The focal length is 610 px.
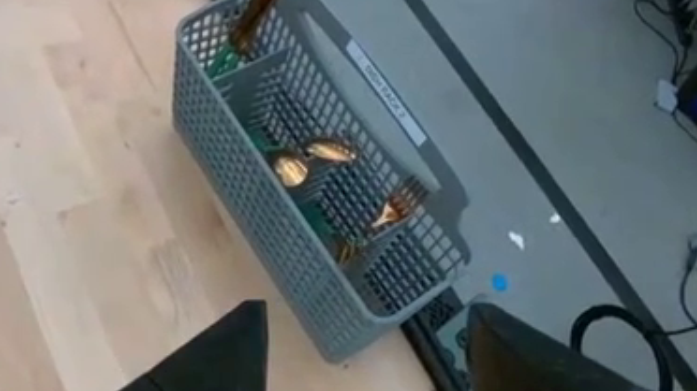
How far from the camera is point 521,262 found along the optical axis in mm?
1731

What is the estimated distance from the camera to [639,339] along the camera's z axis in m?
1.667

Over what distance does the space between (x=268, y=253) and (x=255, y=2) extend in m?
0.229

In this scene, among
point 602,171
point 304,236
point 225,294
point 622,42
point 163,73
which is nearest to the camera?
point 304,236

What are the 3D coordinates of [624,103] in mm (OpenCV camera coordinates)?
(981, -326, 2230)

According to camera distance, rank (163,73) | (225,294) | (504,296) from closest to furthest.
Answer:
(225,294), (163,73), (504,296)

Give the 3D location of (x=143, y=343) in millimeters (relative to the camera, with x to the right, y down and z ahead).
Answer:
(-180, 129, 514)

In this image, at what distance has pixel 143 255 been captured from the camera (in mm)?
554

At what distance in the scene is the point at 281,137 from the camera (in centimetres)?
62.9

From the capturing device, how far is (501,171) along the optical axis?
188.4cm

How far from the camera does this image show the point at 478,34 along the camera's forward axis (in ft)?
7.153

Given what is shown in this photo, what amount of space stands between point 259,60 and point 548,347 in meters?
0.487

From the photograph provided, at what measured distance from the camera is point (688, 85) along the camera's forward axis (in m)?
2.297

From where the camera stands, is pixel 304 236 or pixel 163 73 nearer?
pixel 304 236

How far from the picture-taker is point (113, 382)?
1.606 ft

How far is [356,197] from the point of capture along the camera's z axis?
544 millimetres

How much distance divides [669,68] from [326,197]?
7.539ft

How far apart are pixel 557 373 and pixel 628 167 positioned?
218.5 cm

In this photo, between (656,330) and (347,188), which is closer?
(347,188)

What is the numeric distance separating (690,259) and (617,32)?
0.981 m

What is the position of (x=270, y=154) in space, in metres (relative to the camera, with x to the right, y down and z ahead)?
(-0.069, -0.036, 0.527)

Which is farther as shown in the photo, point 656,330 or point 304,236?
point 656,330

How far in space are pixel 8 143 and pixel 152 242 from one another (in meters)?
0.173
